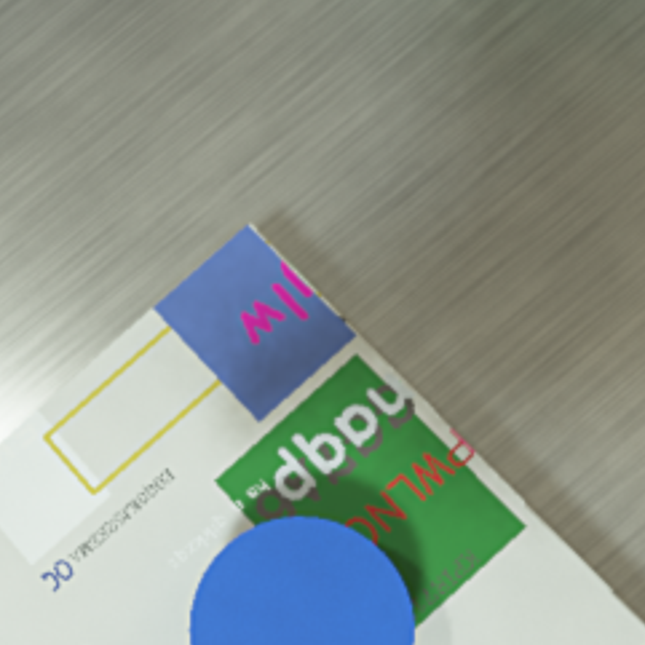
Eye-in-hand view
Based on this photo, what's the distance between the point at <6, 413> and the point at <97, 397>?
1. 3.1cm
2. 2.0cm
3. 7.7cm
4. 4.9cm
4
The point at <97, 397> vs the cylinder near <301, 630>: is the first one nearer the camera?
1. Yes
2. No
2
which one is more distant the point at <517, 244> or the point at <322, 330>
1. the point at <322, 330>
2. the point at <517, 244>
2
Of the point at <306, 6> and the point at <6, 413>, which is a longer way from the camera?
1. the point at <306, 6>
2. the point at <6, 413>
1
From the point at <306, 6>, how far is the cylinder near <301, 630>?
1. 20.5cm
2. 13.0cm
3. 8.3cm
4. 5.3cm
1
